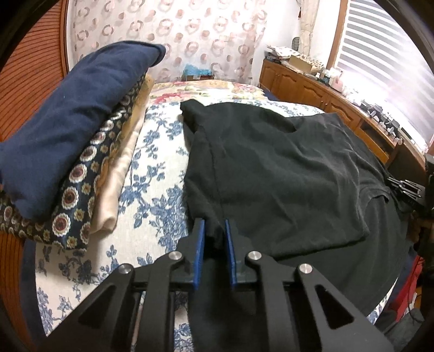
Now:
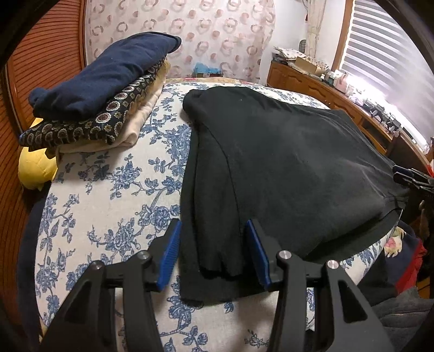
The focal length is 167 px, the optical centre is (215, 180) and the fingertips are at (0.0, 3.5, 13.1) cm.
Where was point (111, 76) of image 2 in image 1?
[59, 139]
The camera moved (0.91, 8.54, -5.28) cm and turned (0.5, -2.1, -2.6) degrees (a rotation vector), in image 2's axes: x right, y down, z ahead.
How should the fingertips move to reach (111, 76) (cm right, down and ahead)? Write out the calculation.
In image 1: (59, 139)
Lens distortion: too large to triangulate
Depth by eye ~ 13.7 cm
Right of the camera ~ -12.0 cm
Down from the camera ~ -12.0 cm
Offset = (right, down, depth) - fingertips = (-12.0, -12.0, 13.7) - (0.0, 3.5, 13.1) = (-12.0, -15.5, 0.6) cm
If I closed now, would that point be between the fingertips? no
